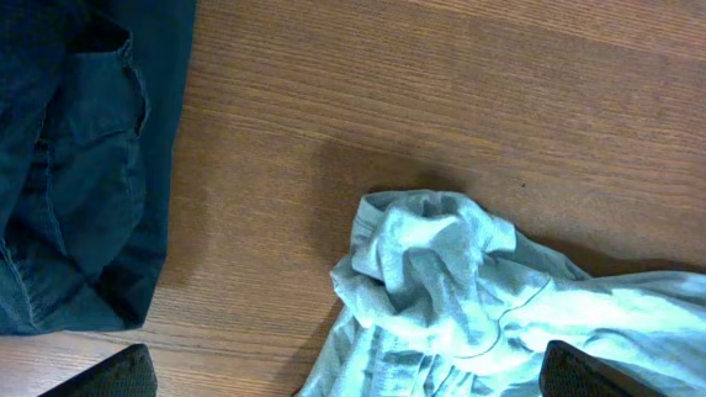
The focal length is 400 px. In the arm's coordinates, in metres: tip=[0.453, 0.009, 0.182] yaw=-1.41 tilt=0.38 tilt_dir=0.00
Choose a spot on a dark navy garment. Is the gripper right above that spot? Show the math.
Dark navy garment: at (63, 160)
Going straight down, the gripper lands at: (332, 248)
Gap right in the picture ≈ -0.138 m
Gap up in the picture ≈ 0.055 m
Picture right, in the arm's axes = (cos(yaw), sin(yaw)) = (cos(-1.41), sin(-1.41)) = (0.160, -0.987)
Picture up, in the arm's axes = (-sin(yaw), cos(yaw)) = (0.987, 0.160)
Move = gap right × picture right + gap up × picture up = -0.138 × (0.160, -0.987) + 0.055 × (0.987, 0.160) = (0.032, 0.145) m
Target = tip + move = (0.453, 0.009) + (0.032, 0.145) = (0.485, 0.154) m
Distance to move = √(0.032² + 0.145²) = 0.148 m
Lined up (within 0.02 m)? 0.148 ≥ 0.02, so no
